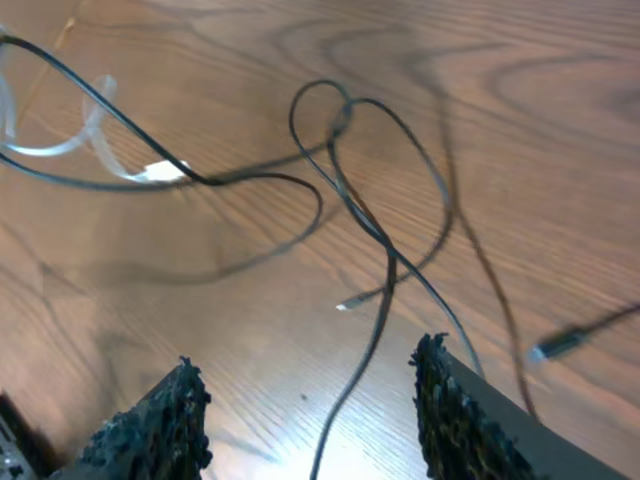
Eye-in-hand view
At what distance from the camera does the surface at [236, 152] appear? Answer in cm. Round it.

55 cm

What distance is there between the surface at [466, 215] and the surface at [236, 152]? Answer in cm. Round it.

29 cm

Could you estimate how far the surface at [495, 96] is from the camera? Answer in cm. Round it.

43 cm

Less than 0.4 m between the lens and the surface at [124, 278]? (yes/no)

No

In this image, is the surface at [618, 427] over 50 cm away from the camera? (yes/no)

No

